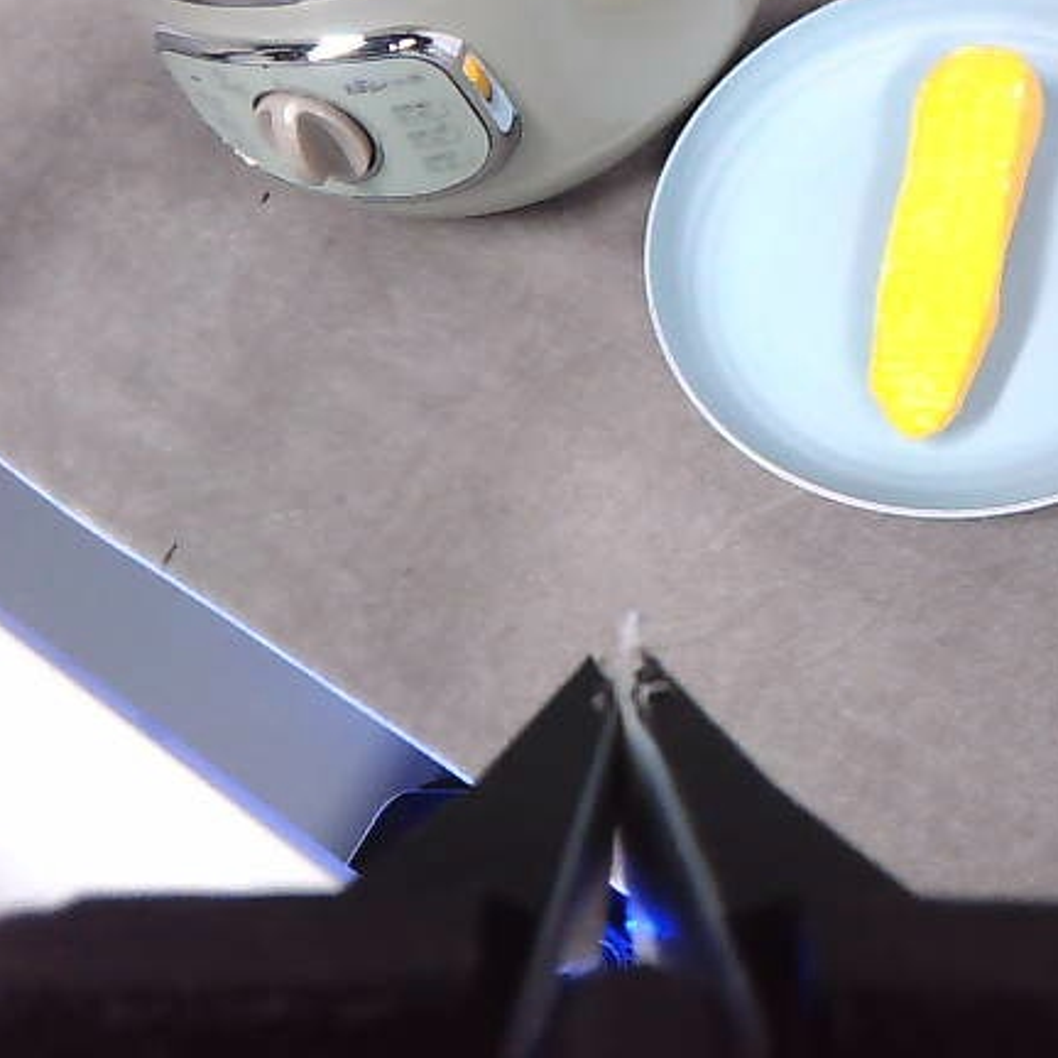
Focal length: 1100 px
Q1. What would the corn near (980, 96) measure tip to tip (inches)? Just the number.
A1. 5.1

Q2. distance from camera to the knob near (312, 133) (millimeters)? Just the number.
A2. 356

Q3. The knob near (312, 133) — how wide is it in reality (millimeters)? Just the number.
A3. 40

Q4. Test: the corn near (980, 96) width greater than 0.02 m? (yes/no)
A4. yes

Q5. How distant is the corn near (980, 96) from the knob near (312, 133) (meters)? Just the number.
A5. 0.214

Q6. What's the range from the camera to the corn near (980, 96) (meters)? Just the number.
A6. 0.352

